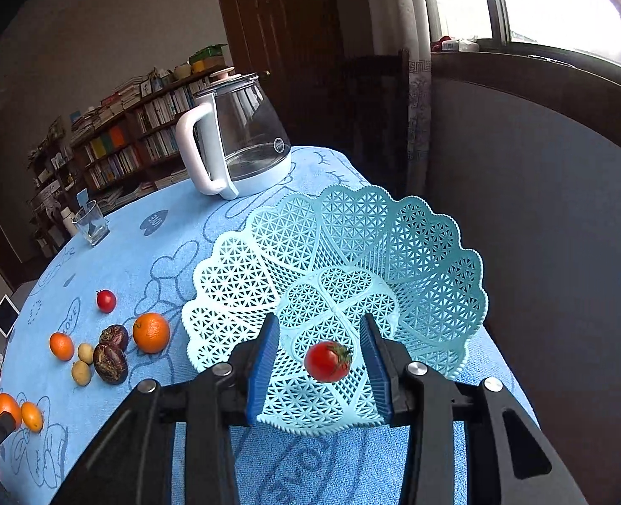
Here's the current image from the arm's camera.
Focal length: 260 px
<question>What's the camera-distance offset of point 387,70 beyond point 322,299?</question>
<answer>64 centimetres.</answer>
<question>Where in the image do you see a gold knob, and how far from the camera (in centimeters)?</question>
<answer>I can't see the gold knob here.</answer>
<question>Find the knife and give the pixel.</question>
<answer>I can't see the knife here.</answer>
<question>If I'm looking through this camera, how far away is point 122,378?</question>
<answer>18 centimetres.</answer>
